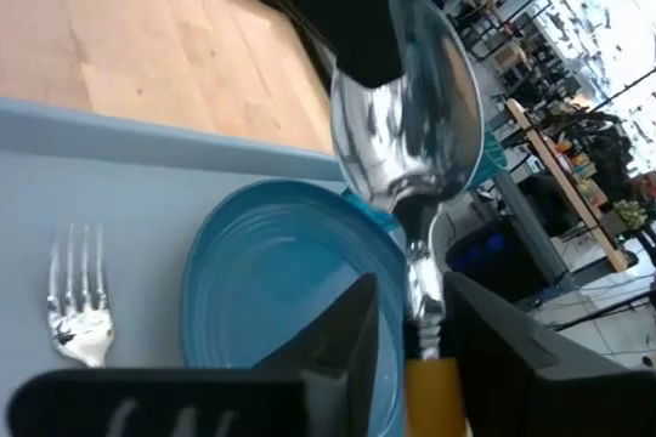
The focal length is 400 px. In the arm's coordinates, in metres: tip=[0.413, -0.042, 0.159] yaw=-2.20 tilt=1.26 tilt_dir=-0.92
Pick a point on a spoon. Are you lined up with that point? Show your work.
Spoon: pixel (418, 121)
Spot straight below the gripper: (174, 427)
Error right in the picture ~ -0.019 m (as if seen from straight overhead; perspective puts the point's pixel right of the landing spot)
Error up in the picture ~ 0.034 m
Picture right, in the arm's axes = (cos(yaw), sin(yaw)) = (cos(-2.20), sin(-2.20)) = (-0.589, -0.808)
Picture up, in the arm's axes = (-sin(yaw), cos(yaw)) = (0.808, -0.589)
Move = error right * picture right + error up * picture up = -0.019 * (-0.589, -0.808) + 0.034 * (0.808, -0.589) = (0.039, -0.005) m
Goal = tip + move = (0.413, -0.042) + (0.039, -0.005) = (0.452, -0.047) m
Distance to move = sqrt(0.039**2 + (-0.005)**2) = 0.039 m
Lined up (within 0.02 m)? 0.039 >= 0.02, so no
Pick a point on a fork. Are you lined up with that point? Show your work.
Fork: pixel (86, 329)
Spot straight below the gripper: (174, 427)
Error right in the picture ~ -0.057 m
Error up in the picture ~ 0.032 m
Picture right, in the arm's axes = (cos(yaw), sin(yaw)) = (cos(-2.20), sin(-2.20)) = (-0.589, -0.808)
Picture up, in the arm's axes = (-sin(yaw), cos(yaw)) = (0.808, -0.589)
Move = error right * picture right + error up * picture up = -0.057 * (-0.589, -0.808) + 0.032 * (0.808, -0.589) = (0.059, 0.027) m
Goal = tip + move = (0.413, -0.042) + (0.059, 0.027) = (0.472, -0.015) m
Distance to move = sqrt(0.059**2 + 0.027**2) = 0.065 m
Lined up (within 0.02 m)? 0.065 >= 0.02, so no
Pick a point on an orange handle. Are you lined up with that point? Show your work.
Orange handle: pixel (433, 391)
Spot straight below the gripper: (174, 427)
Error right in the picture ~ -0.001 m
Error up in the picture ~ -0.031 m (as if seen from straight overhead; perspective puts the point's pixel above the landing spot)
Picture right, in the arm's axes = (cos(yaw), sin(yaw)) = (cos(-2.20), sin(-2.20)) = (-0.589, -0.808)
Picture up, in the arm's axes = (-sin(yaw), cos(yaw)) = (0.808, -0.589)
Move = error right * picture right + error up * picture up = -0.001 * (-0.589, -0.808) + (-0.031) * (0.808, -0.589) = (-0.024, 0.019) m
Goal = tip + move = (0.413, -0.042) + (-0.024, 0.019) = (0.389, -0.023) m
Distance to move = sqrt((-0.024)**2 + 0.019**2) = 0.031 m
Lined up (within 0.02 m)? 0.031 >= 0.02, so no
